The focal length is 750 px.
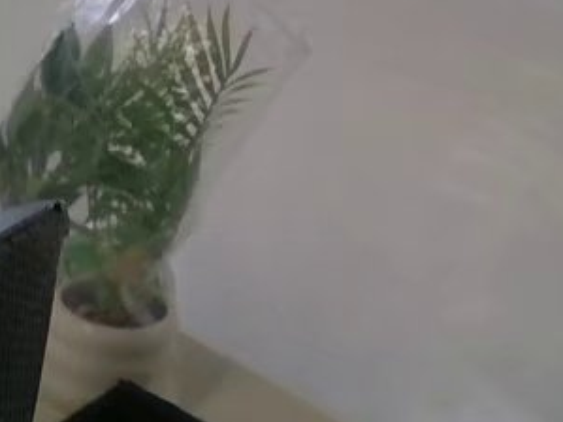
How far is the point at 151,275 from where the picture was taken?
551 millimetres

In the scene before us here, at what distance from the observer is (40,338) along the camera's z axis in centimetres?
9.0

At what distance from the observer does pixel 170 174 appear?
50.5cm

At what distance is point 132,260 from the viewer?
0.533 m

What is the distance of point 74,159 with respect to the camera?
51.9 cm

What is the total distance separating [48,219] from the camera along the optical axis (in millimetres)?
94

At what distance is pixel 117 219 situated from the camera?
518 millimetres

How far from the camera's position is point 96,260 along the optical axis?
535 millimetres

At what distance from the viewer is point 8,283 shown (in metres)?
0.079
